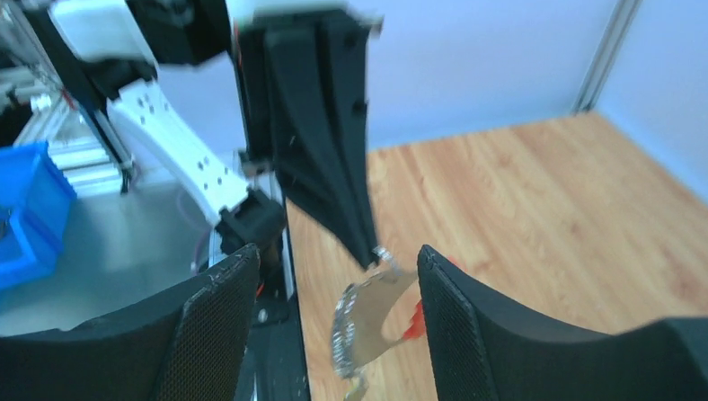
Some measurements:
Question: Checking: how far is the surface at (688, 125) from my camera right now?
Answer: ~69.1 centimetres

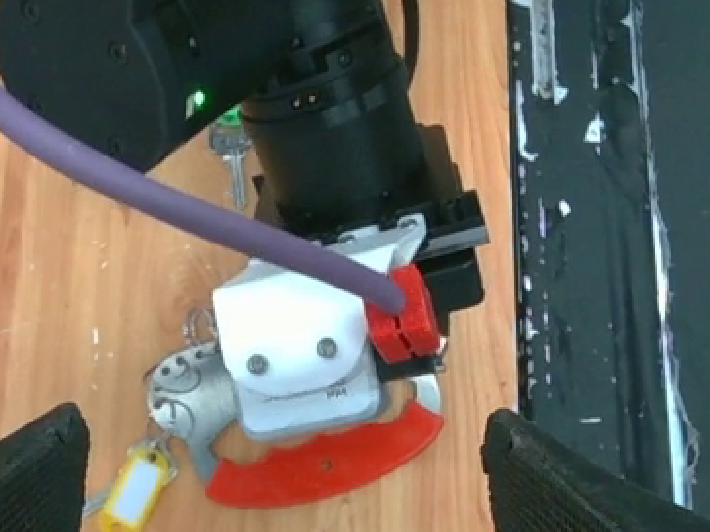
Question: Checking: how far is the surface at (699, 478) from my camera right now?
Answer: ~38.5 centimetres

